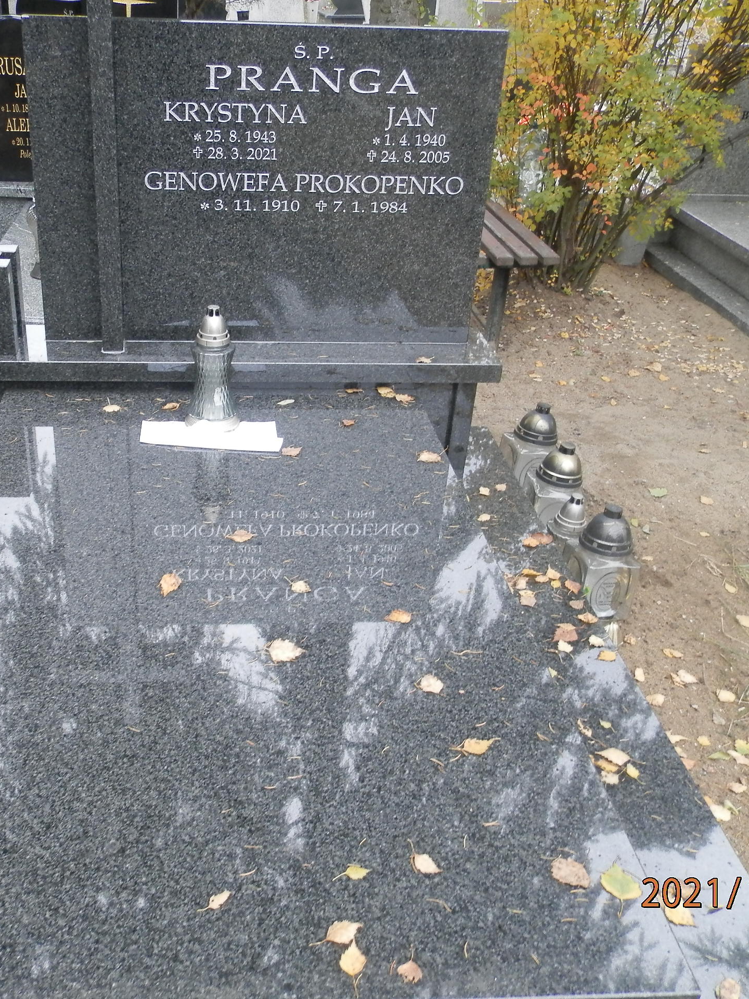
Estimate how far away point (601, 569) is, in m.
2.314
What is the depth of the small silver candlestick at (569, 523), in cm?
250.0
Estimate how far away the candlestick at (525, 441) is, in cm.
291.6
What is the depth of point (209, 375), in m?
2.268
